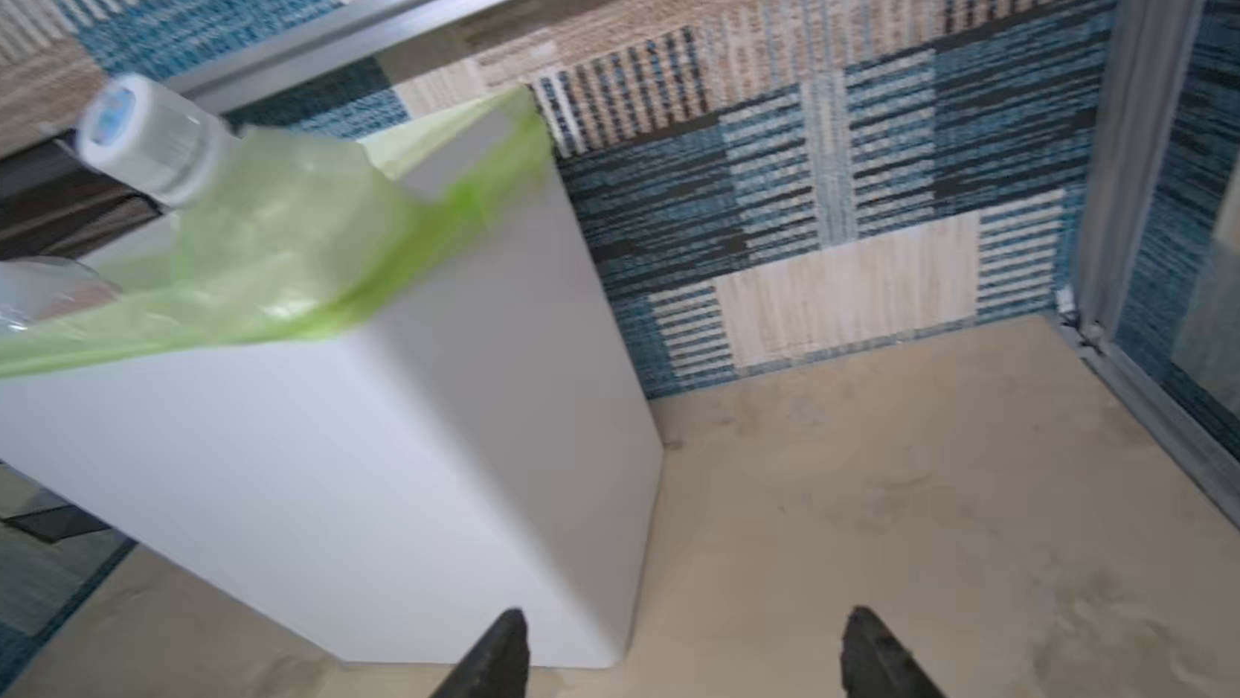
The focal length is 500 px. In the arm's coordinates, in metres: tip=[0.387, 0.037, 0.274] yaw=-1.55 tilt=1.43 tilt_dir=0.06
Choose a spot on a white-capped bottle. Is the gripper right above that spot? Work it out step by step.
White-capped bottle: pixel (146, 139)
Where the gripper would land: below the image
Offset right in the image ≈ -0.133 m
Offset up in the image ≈ 0.103 m
Image right, in the arm's axes = (cos(yaw), sin(yaw)) = (cos(-1.55), sin(-1.55)) = (0.021, -1.000)
Image up, in the arm's axes = (-sin(yaw), cos(yaw)) = (1.000, 0.021)
Move = offset right × image right + offset up × image up = -0.133 × (0.021, -1.000) + 0.103 × (1.000, 0.021) = (0.100, 0.135) m
Goal = tip + move = (0.387, 0.037) + (0.100, 0.135) = (0.487, 0.172) m
Length of the move = √(0.100² + 0.135²) = 0.168 m
Lined up (within 0.02 m)? 0.168 ≥ 0.02, so no
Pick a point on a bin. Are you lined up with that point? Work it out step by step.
Bin: pixel (367, 448)
Where the gripper would land: below the image
Offset right in the image ≈ -0.150 m
Offset up in the image ≈ 0.109 m
Image right, in the arm's axes = (cos(yaw), sin(yaw)) = (cos(-1.55), sin(-1.55)) = (0.021, -1.000)
Image up, in the arm's axes = (-sin(yaw), cos(yaw)) = (1.000, 0.021)
Move = offset right × image right + offset up × image up = -0.150 × (0.021, -1.000) + 0.109 × (1.000, 0.021) = (0.106, 0.152) m
Goal = tip + move = (0.387, 0.037) + (0.106, 0.152) = (0.493, 0.189) m
Length of the move = √(0.106² + 0.152²) = 0.185 m
Lined up (within 0.02 m)? 0.185 ≥ 0.02, so no
